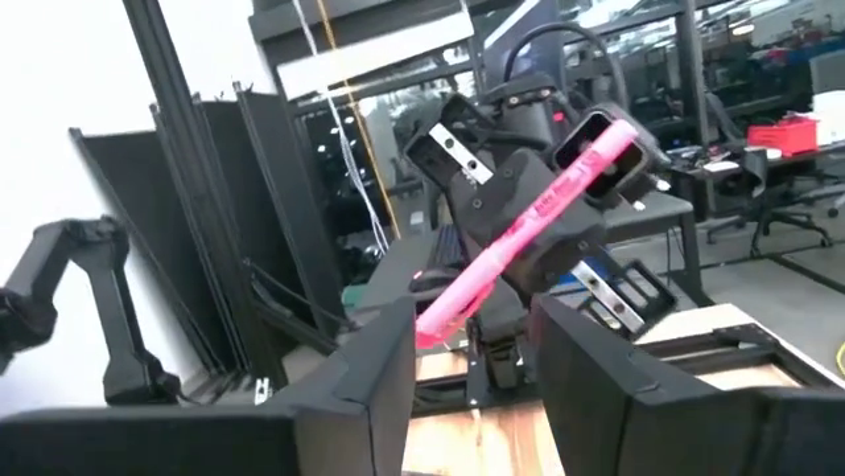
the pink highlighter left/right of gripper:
right
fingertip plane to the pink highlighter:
11.9 cm
